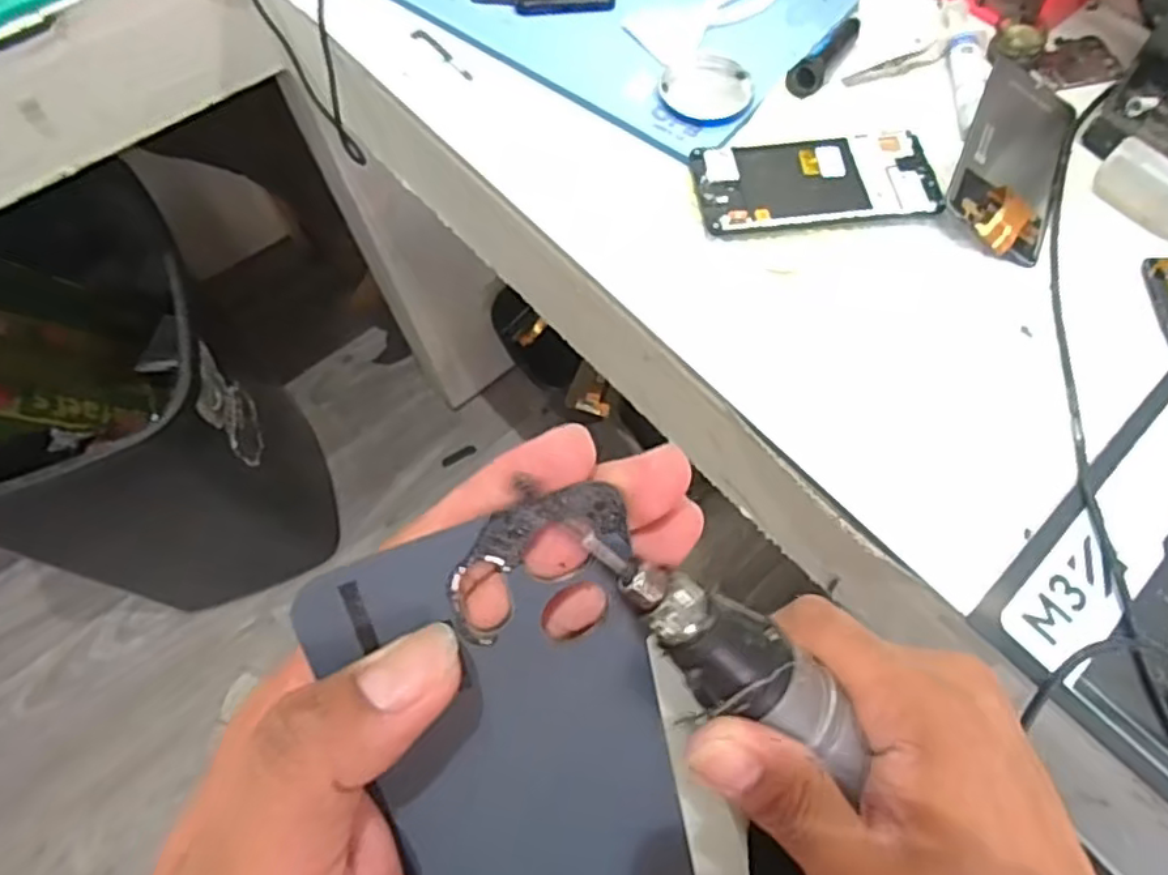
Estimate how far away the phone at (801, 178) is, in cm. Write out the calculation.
Edge pixels: (695, 193), (933, 170)
Physical size across the line of sight ≈ 15.3 cm
Size in pixels = sqrt((933 - 695)^2 + (193 - 170)^2) = 239 px
Focal length ≈ 760 px
Depth = focal length * physical size / size in pixels = 760 * 15.3 / 239 = 48.7 cm
